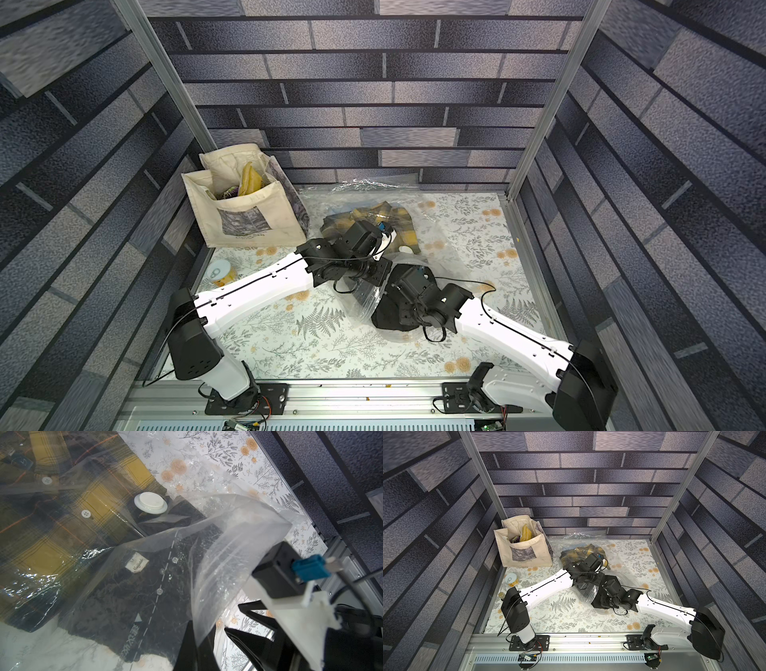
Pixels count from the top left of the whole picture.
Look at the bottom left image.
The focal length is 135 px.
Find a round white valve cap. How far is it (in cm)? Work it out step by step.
Position in the image: (150, 502)
Edge pixels: (148, 513), (152, 492)
Apparent span = sqrt((152 - 148)^2 + (513 - 492)^2) = 21 px
True span ≈ 4.0 cm
Depth = focal length * true span / apparent span = 135 * 4.0 / 21 = 25.7 cm
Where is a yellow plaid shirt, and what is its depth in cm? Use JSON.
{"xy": [52, 524], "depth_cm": 19.9}
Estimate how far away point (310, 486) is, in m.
0.449
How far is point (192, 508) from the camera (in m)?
0.319
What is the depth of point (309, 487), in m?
0.452
